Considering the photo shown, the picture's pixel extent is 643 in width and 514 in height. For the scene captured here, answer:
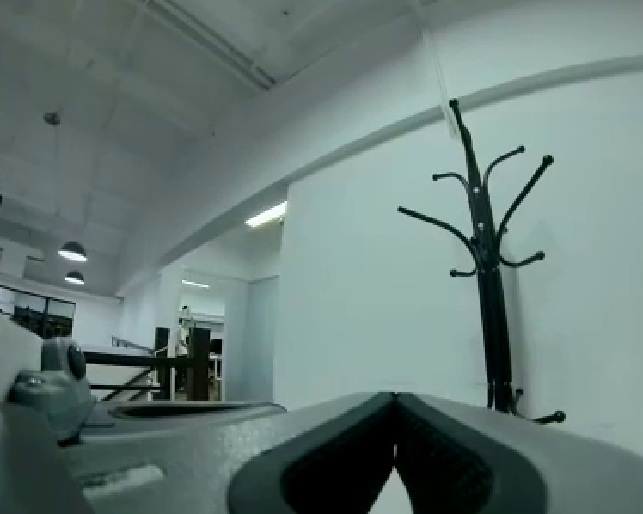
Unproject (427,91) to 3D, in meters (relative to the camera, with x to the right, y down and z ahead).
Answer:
(0.467, -0.810, 1.057)

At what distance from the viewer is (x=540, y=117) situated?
2.272ft

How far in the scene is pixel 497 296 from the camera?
1.484ft

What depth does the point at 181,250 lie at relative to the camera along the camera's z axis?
3164 millimetres

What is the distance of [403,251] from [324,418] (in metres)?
0.94

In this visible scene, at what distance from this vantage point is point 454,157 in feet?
3.00

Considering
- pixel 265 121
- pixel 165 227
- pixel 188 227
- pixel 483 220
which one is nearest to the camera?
pixel 483 220

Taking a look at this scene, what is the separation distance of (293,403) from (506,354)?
1044 mm

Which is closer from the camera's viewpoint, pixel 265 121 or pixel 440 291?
pixel 440 291

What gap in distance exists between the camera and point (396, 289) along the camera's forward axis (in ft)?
3.10

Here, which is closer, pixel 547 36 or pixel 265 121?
pixel 547 36

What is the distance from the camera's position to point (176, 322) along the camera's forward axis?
4.20 metres

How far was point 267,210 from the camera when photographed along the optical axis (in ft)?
6.76

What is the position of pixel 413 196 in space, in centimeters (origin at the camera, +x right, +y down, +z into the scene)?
(36.9, -25.2, 100.3)

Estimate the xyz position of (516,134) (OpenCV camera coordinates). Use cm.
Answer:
(71.5, -48.5, 75.0)

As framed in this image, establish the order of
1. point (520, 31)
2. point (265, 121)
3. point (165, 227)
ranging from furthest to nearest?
point (165, 227), point (265, 121), point (520, 31)

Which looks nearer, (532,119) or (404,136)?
(532,119)

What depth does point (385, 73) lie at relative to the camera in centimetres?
131.6

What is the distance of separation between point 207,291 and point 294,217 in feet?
13.12

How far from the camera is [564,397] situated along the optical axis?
0.46 m

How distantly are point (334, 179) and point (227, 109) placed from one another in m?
2.39

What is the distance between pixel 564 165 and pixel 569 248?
1.012 ft

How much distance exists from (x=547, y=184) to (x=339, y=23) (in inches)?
81.62
